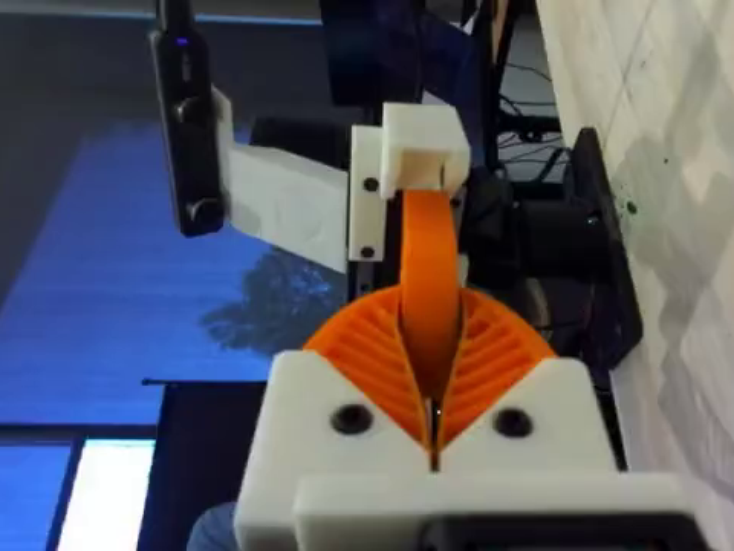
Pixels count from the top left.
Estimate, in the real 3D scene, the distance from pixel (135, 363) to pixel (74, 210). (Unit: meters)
0.91

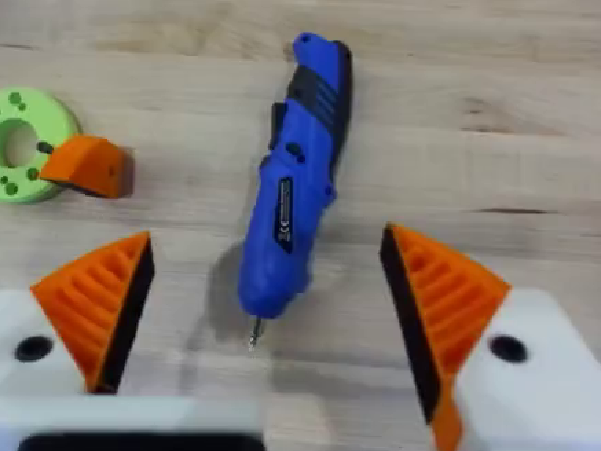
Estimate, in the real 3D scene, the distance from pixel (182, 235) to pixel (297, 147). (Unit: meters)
0.11

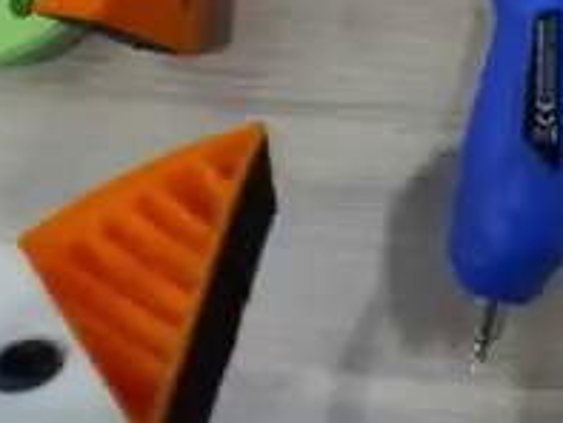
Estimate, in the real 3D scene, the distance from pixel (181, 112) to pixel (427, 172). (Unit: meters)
0.09

